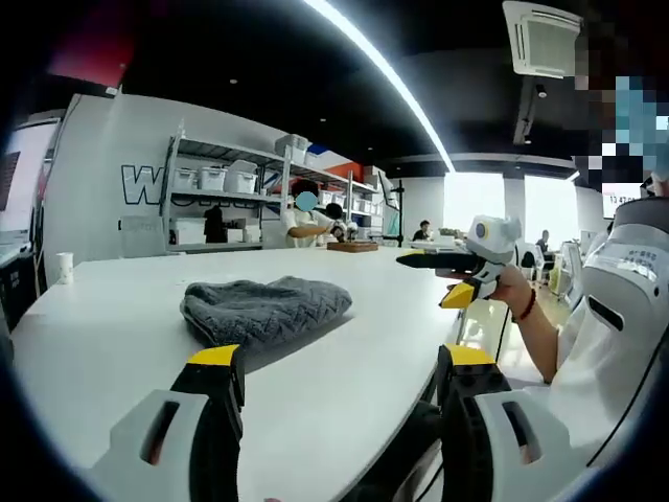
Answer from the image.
the surface at (407,202) depth estimate	19 feet
depth of the surface at (170,206)	7 feet
the surface at (429,354) ↔ the surface at (488,205) distance	19 feet
the surface at (488,205) observed depth	15 feet
lens-to-surface at (493,120) distance	9 feet
the surface at (493,120) to the surface at (407,202) dist	11 feet
the surface at (234,245) camera range	8 feet
